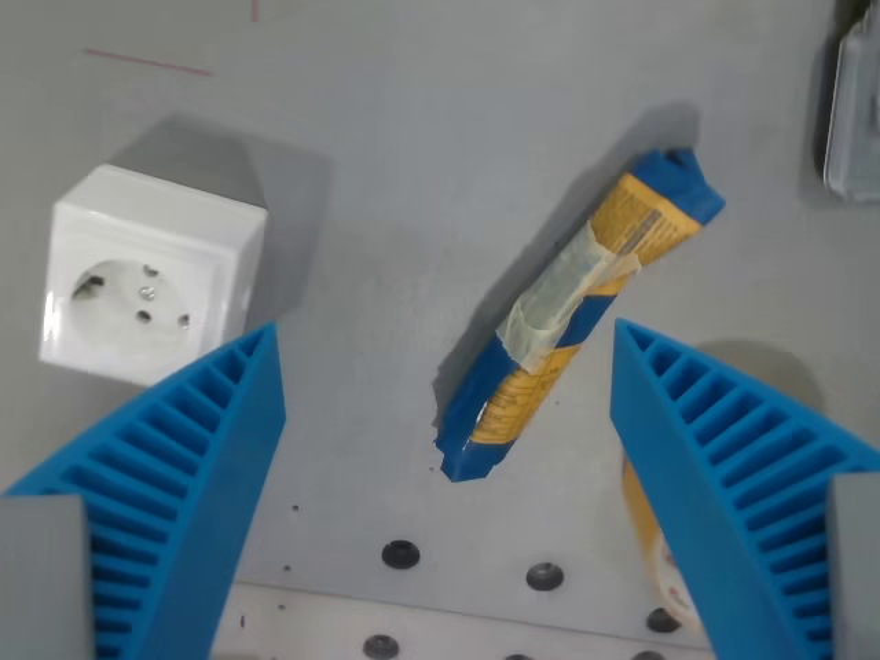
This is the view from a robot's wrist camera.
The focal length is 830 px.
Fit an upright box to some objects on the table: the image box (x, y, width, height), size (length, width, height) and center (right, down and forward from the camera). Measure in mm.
- white power socket: [40, 164, 227, 221], [63, 61, 51], [-102, -19, 308] mm

